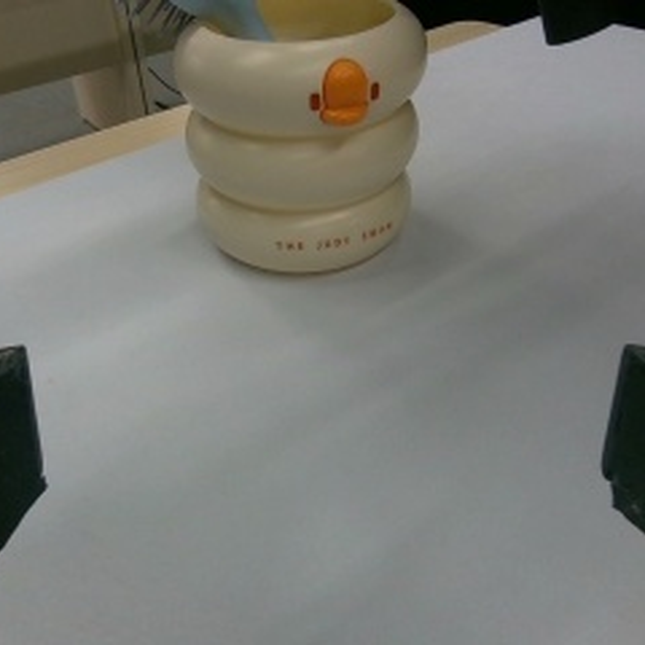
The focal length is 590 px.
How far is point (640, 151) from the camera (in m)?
0.35
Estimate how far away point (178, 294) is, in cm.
26.8
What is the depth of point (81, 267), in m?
0.29
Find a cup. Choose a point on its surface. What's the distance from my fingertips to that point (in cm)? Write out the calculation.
Where the fingertips would meet: at (323, 361), depth ≈ 11.4 cm
Cup: at (299, 98), depth ≈ 20.7 cm
Forward = object depth - fingertip depth = 20.7 - 11.4 = 9.3 cm
Right of the fingertips ≈ 0.0 cm
Down from the fingertips ≈ -8.8 cm
Total distance = √(forward² + right² + down²) = √(9.3² + 0.0² + (-8.8)²) = 12.8 cm
